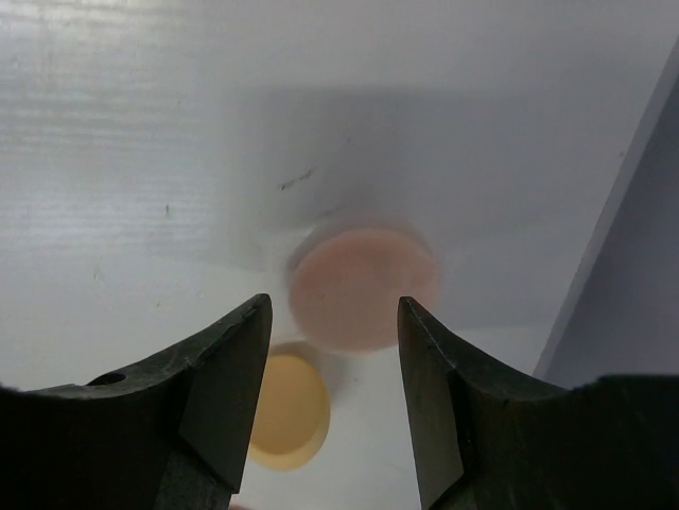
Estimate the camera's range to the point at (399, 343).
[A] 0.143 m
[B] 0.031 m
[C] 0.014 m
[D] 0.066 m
A

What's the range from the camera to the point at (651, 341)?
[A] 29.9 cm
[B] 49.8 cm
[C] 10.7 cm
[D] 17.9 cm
D

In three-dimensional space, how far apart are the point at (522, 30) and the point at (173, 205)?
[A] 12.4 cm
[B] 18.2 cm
A

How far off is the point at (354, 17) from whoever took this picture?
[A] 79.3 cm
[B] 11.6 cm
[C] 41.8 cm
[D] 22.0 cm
B

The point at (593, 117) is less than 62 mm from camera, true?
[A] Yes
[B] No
B

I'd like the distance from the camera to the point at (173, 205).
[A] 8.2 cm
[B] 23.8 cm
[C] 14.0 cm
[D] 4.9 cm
C

